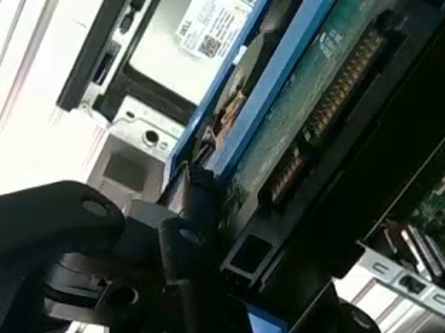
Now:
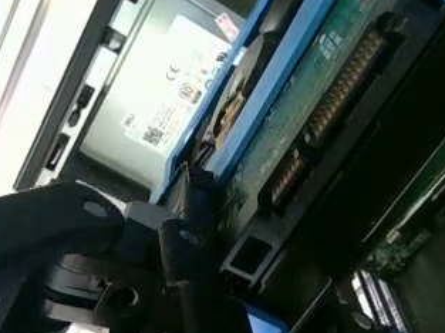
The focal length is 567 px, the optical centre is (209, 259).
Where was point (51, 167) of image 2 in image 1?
[99, 81]
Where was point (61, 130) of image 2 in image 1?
[112, 37]
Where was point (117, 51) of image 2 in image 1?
out of view
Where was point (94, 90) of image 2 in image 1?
out of view
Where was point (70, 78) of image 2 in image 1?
out of view
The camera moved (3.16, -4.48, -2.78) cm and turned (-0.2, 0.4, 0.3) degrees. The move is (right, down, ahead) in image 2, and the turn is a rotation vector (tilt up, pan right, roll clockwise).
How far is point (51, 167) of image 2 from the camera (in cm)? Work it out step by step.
In image 1: (99, 81)
Lens distortion: small
Without the rotation = (99, 81) rotated by (0.2, -0.4, -0.3) degrees = (94, 79)
Parallax in y = 79 - 167 = -88 px
Pixels from centre = 79 - 259 = -180 px
Depth = (focal length × move down - pixels from centre × move ahead) / parallax = (567 × (-4.48) - (-180) × (-2.78)) / (-88) = (-2540.16 - 500.4) / (-88) = -3040.56 / (-88) = 34.6 cm
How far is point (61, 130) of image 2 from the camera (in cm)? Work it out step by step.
In image 1: (112, 37)
Lens distortion: small
Without the rotation = (112, 37) rotated by (0.2, -0.4, -0.3) degrees = (107, 35)
Parallax in y = 35 - 130 = -95 px
Pixels from centre = 35 - 259 = -224 px
Depth = (focal length × move down - pixels from centre × move ahead) / parallax = (567 × (-4.48) - (-224) × (-2.78)) / (-95) = (-2540.16 - 622.72) / (-95) = -3162.88 / (-95) = 33.3 cm
